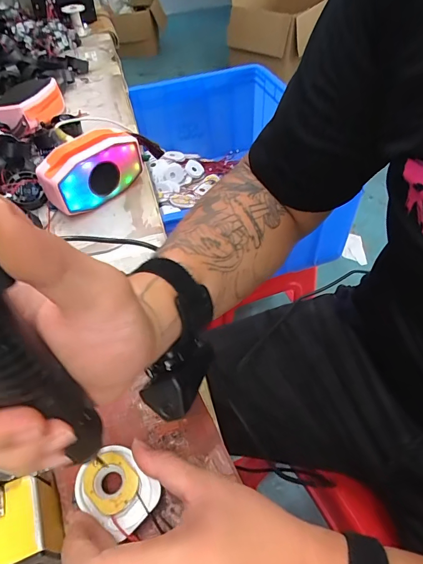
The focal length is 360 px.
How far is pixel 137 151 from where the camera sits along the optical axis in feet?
1.812

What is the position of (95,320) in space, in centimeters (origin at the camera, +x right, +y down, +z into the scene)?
(-5.0, 1.7, 15.8)

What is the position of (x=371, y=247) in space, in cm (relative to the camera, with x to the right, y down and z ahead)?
(59.6, -13.0, 136.2)

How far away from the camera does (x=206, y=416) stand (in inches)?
12.32

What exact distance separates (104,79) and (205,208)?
685 mm

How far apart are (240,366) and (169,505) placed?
0.669ft

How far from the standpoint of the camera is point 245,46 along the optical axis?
2.065 metres

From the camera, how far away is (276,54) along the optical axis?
2.138 metres

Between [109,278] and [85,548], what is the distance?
0.488 ft

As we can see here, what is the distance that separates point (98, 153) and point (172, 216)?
13.6 cm

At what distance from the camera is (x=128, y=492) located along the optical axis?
25.5 cm

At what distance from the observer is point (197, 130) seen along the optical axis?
0.988 m

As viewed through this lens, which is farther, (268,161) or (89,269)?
(268,161)

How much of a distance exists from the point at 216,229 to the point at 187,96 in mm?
757

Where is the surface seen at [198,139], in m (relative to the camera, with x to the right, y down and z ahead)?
(-0.036, -0.392, 1.005)

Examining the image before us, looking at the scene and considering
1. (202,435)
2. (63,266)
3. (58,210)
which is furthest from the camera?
(58,210)

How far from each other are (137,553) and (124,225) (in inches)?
16.00

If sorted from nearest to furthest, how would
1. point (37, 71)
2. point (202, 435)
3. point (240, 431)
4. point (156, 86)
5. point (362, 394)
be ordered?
point (202, 435) < point (362, 394) < point (240, 431) < point (37, 71) < point (156, 86)

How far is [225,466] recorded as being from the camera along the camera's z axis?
0.288 meters

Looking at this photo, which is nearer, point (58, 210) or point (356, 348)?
point (356, 348)

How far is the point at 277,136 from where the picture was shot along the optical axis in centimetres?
32.0

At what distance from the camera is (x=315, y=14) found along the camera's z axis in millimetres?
2046
